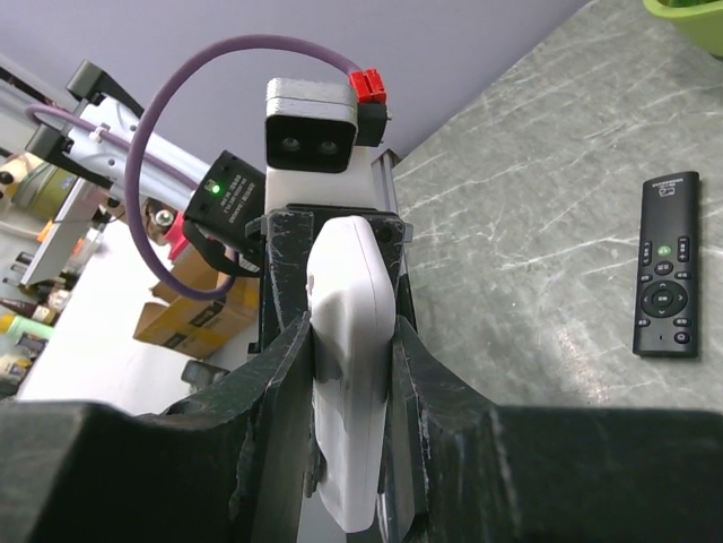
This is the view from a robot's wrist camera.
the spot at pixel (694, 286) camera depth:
0.309 m
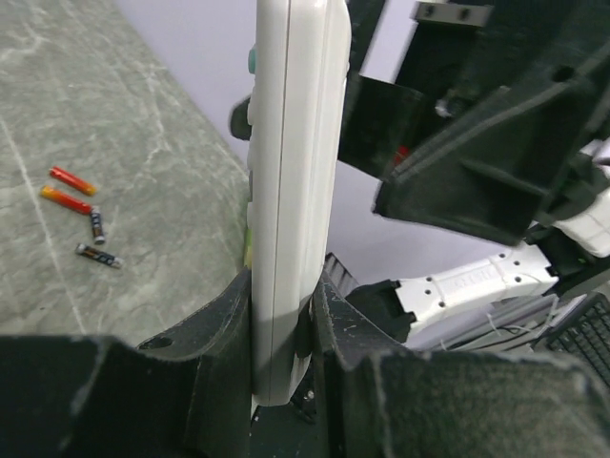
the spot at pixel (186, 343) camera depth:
0.074 m
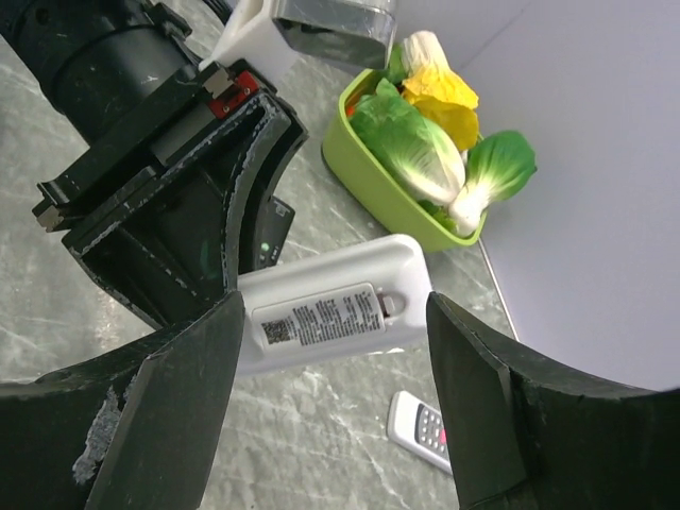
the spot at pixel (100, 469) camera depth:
0.066 m
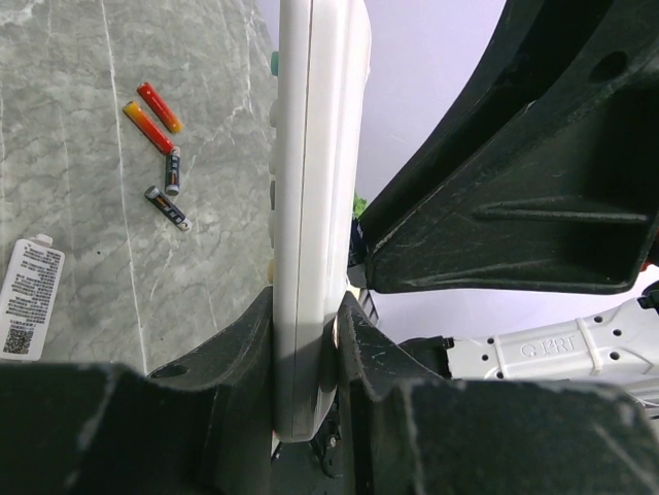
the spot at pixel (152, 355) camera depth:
0.257 m
